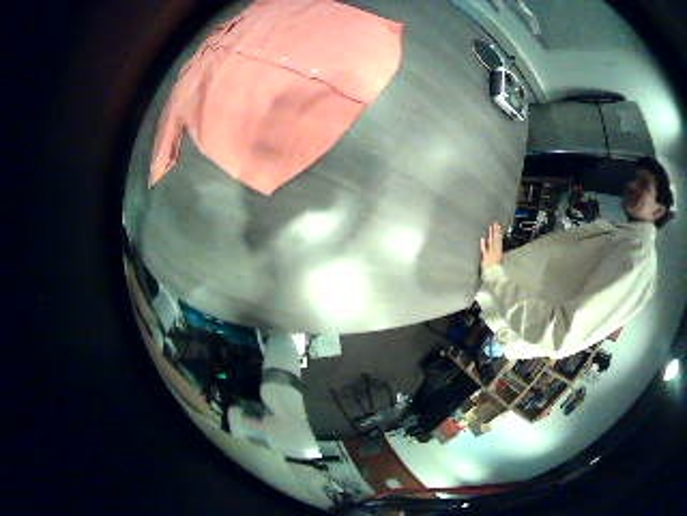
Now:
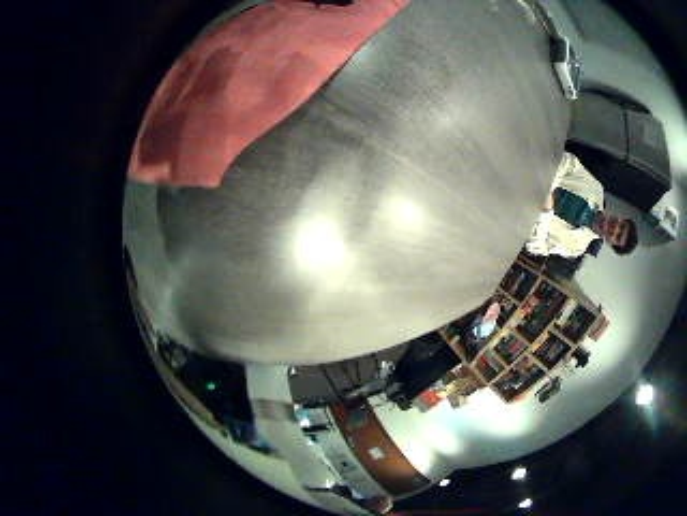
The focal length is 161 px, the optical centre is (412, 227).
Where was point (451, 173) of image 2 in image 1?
[403, 200]
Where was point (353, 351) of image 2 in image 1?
[353, 326]
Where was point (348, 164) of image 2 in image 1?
[349, 200]
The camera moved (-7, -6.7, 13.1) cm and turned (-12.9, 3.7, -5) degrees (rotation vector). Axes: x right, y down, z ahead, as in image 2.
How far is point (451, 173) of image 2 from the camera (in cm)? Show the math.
In image 1: (403, 200)
Lens distortion: small
Without the rotation = (403, 200) rotated by (12.9, -3.7, 5) degrees = (396, 159)
Disparity in x = 396 − 451 = -55 px
Pixels from centre = 396 − 412 = -16 px
Depth = (focal length × move right − pixels from centre × move ahead) ÷ disparity = (161 × (-7) − (-16) × 13.1) ÷ (-55) = (-1127 − (-209.6)) ÷ (-55) = -917.4 ÷ (-55) = 16.7 cm
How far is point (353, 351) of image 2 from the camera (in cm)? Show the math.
In image 1: (353, 326)
Lens distortion: too large to triangulate
Estimated depth ≈ 21.0 cm
